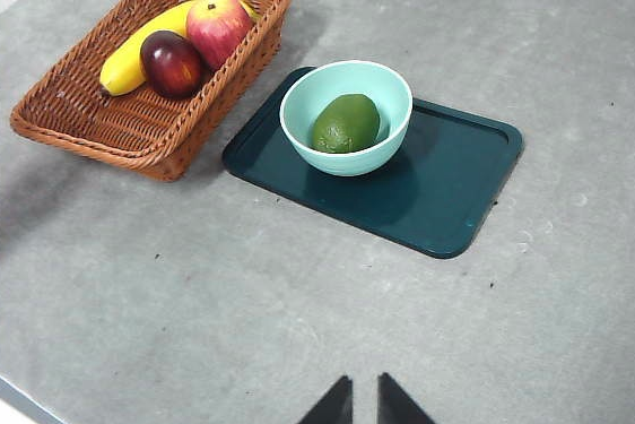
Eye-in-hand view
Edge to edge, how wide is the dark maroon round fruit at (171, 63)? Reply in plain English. Width-wise, the dark maroon round fruit at (171, 63) comes in at 5.9 cm.
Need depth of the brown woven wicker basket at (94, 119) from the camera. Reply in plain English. From the viewpoint of this photo, the brown woven wicker basket at (94, 119) is 56.2 cm away.
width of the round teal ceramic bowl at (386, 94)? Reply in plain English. Edge to edge, the round teal ceramic bowl at (386, 94) spans 11.7 cm.
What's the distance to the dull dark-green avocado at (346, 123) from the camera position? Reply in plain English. The distance from the camera to the dull dark-green avocado at (346, 123) is 45.9 cm.
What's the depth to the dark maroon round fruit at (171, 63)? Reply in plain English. In camera coordinates, the dark maroon round fruit at (171, 63) has a depth of 52.0 cm.
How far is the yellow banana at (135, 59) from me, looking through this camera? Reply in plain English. The z-distance from the camera to the yellow banana at (135, 59) is 54.1 cm.
